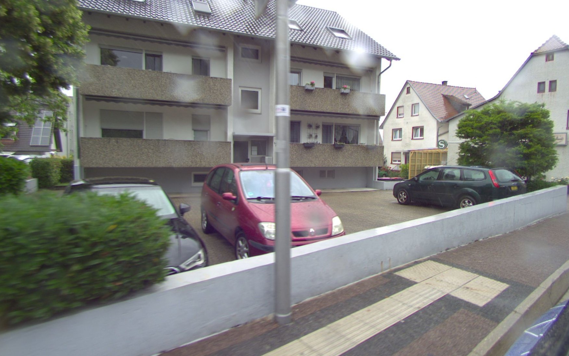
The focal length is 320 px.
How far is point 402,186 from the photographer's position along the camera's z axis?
12.7m

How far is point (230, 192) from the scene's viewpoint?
5404 millimetres

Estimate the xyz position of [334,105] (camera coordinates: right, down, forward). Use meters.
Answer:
(2.56, -3.60, 16.71)

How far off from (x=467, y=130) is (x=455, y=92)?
30.9 meters

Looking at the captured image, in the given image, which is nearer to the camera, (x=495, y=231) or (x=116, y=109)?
(x=495, y=231)

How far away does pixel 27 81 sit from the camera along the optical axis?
8887mm

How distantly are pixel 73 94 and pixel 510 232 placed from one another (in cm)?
1532

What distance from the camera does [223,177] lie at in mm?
6248

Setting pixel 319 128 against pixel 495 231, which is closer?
pixel 495 231

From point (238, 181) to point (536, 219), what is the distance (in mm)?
7398

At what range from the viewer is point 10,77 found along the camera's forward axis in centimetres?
876

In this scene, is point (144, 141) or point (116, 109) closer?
point (144, 141)

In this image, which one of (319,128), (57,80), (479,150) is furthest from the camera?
(319,128)

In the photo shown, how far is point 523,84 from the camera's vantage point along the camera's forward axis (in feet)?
75.6

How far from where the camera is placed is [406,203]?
12.4m

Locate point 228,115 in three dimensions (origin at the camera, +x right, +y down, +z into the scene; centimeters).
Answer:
(-272, -293, 1558)

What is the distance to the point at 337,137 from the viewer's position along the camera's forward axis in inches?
757

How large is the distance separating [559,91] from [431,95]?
590 inches

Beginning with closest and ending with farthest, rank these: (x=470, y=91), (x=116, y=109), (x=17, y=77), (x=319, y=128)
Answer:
(x=17, y=77) < (x=116, y=109) < (x=319, y=128) < (x=470, y=91)

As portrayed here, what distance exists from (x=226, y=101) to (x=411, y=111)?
28772 mm

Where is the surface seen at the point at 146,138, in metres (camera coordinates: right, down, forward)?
(-5.78, -1.58, 13.30)

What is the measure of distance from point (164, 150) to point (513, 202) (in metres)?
12.1

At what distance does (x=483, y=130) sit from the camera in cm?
1135
